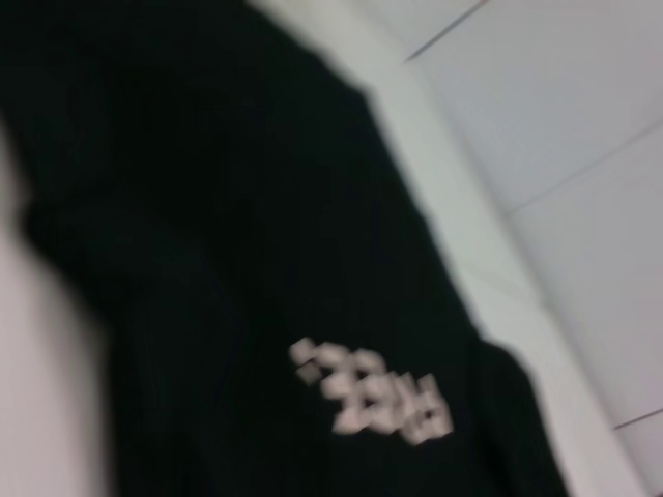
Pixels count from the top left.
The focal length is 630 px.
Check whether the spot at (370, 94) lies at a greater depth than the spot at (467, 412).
yes
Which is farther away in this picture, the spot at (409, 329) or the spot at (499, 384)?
the spot at (499, 384)
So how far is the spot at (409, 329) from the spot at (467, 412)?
about 3.3 inches
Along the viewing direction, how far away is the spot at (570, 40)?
about 41.6 inches
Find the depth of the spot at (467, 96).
about 45.1 inches
